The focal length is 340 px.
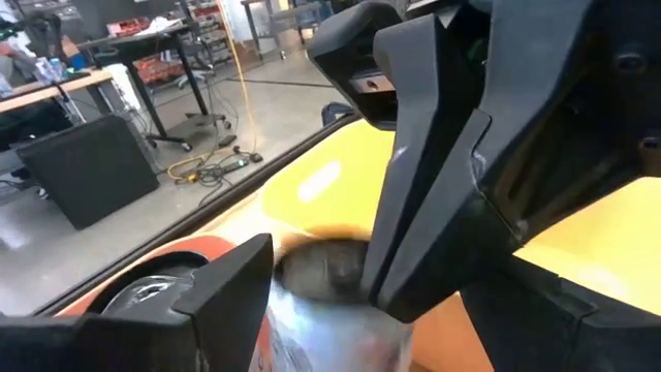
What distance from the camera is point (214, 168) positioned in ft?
8.331

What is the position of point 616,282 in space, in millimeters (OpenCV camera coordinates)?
(223, 74, 262)

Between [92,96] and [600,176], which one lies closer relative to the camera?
[600,176]

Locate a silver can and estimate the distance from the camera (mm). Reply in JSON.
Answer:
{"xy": [331, 309], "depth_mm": 98}

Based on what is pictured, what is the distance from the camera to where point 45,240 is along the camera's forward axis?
2.178m

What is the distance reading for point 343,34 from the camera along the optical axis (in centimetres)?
13.7

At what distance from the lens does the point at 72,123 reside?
88.95 inches

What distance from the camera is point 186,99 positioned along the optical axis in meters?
4.148

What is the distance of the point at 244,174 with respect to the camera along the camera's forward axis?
95.75 inches

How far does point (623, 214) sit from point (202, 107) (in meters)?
3.509

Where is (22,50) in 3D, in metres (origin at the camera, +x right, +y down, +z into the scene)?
(-2.086, -0.930, 2.225)

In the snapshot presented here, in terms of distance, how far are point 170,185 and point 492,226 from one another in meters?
2.728

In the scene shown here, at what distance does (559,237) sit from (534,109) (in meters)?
0.274

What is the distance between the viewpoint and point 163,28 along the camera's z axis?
103.88 inches

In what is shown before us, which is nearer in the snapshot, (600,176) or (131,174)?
(600,176)

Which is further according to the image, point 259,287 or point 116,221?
point 116,221

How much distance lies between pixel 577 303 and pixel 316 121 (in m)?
3.036

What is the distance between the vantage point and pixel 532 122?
71 millimetres
